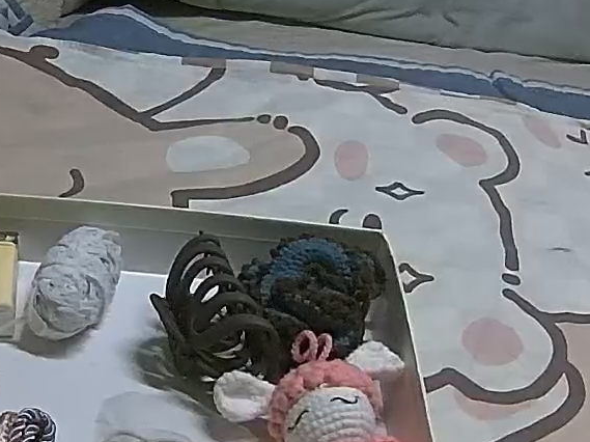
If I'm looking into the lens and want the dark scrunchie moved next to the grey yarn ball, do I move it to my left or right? Right
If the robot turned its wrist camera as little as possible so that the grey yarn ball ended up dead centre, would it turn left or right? Left
